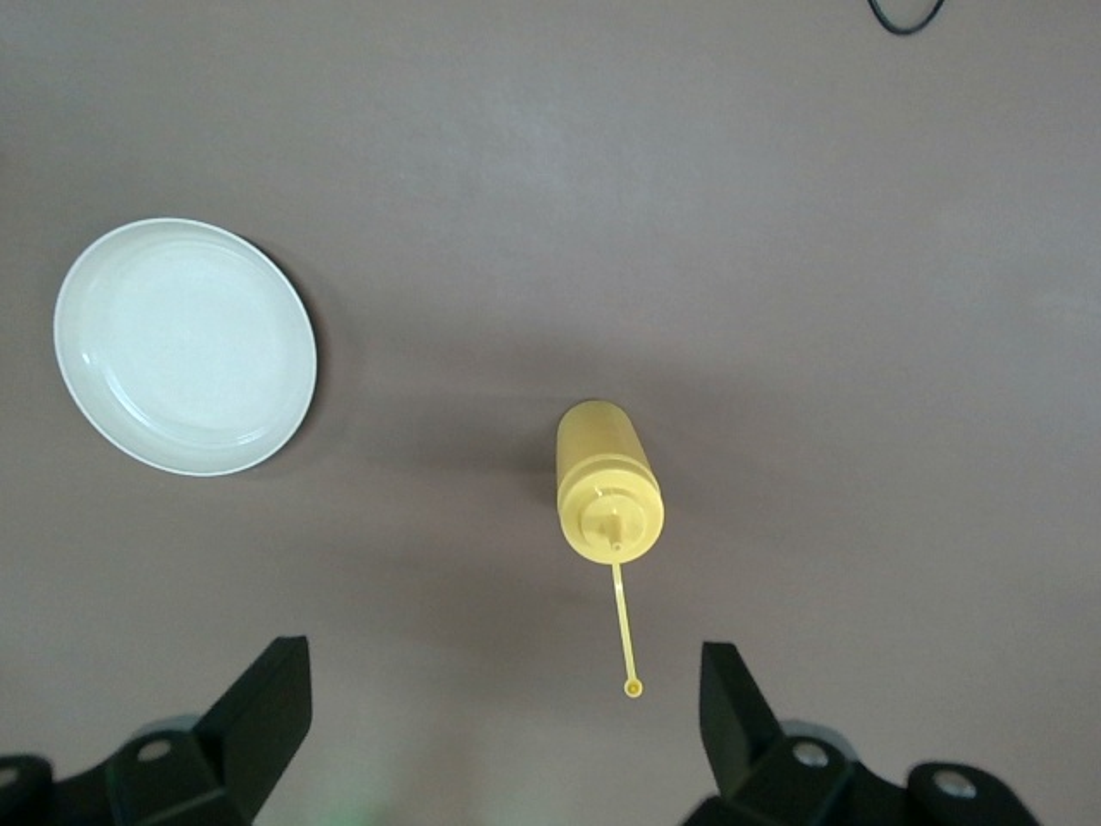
- Tell me whether the yellow squeeze bottle needs to go down or up in the image to reach the plate located at [184, 345].
- up
- Keeping the camera still, which direction would the plate located at [184, 345] have to move to be centred left-to-right in the image? Answer left or right.
- right
- With the gripper camera view in mind, would the plate located at [184, 345] be wider than 90 mm?
- yes
- The yellow squeeze bottle is the target. Which way does the plate located at [184, 345] have to move in the image to reach it, right or left?
- right
